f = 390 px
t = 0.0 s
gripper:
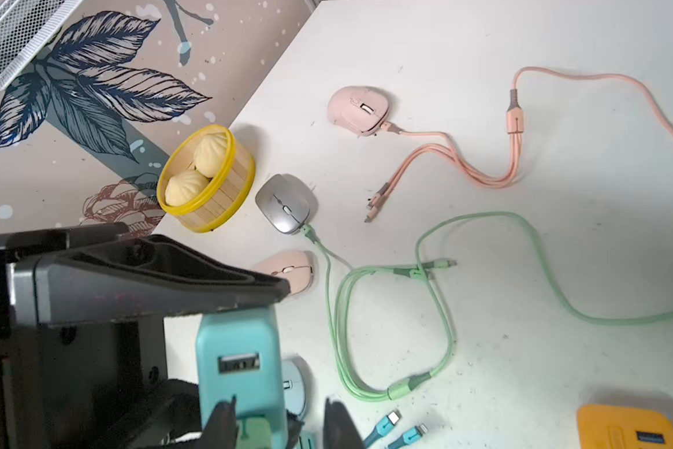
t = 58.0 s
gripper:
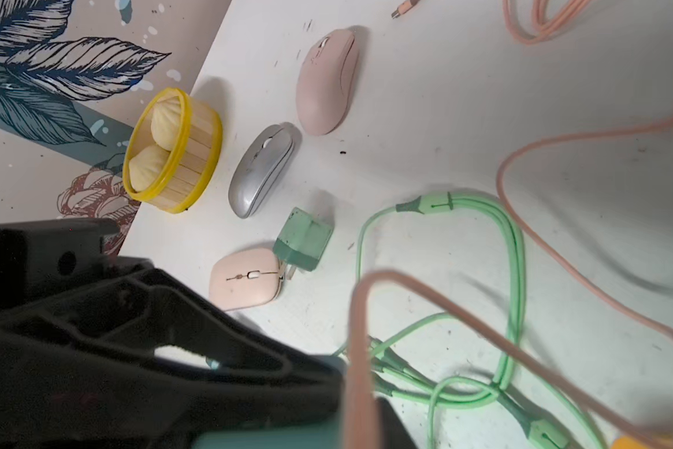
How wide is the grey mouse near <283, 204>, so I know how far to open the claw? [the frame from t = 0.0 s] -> Approximately 0.058 m.
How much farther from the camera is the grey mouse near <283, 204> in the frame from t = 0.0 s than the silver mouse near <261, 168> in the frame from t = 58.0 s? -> 0.101 m.
